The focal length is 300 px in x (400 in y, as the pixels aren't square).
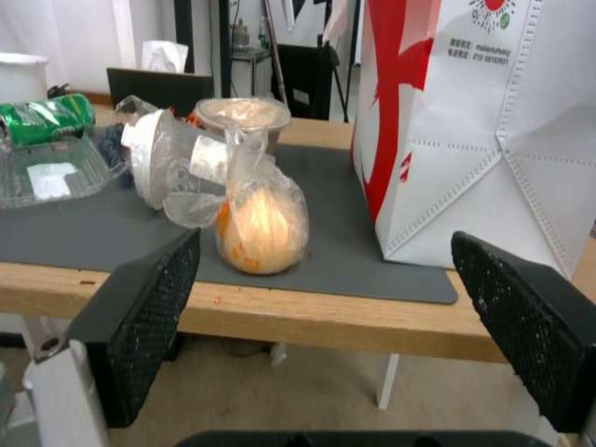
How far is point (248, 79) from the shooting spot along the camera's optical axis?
1891mm

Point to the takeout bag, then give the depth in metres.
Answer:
(484, 125), 0.264 metres

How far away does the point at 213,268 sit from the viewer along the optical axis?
28.7 cm

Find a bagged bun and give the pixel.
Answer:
(264, 226)

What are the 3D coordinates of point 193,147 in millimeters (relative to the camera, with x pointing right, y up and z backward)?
(-124, 67, -349)

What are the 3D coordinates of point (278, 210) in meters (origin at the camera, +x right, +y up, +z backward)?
(-0.020, 0.009, -0.279)

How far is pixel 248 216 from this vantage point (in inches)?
10.75

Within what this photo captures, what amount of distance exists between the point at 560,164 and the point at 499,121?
0.067m

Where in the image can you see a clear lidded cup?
[167, 162]

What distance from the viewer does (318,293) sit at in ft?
0.874

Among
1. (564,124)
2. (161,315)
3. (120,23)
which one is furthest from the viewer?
(120,23)

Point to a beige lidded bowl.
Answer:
(245, 118)

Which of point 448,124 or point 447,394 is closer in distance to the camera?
point 448,124

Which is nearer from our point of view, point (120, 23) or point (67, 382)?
point (67, 382)

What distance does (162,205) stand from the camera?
1.158ft

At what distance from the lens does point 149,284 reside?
0.278 feet

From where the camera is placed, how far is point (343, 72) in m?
2.539

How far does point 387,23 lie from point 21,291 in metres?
0.402

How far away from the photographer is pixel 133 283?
8.4 cm

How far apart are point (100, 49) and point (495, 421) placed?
1581 mm

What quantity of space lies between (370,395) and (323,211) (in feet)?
3.056
